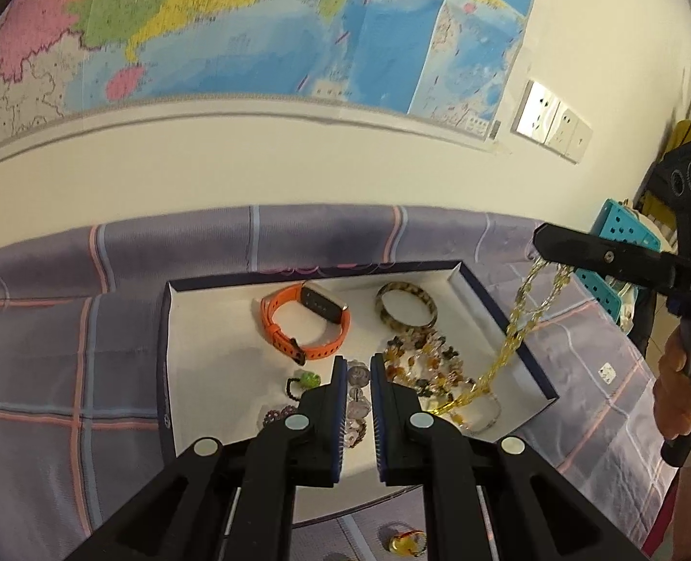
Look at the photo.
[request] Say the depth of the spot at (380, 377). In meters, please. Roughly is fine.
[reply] Roughly 0.10 m
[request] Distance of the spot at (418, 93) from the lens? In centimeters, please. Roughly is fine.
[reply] Roughly 26 cm
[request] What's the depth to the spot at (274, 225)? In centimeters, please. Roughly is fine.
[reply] Roughly 29 cm
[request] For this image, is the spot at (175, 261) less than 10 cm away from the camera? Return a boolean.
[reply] False
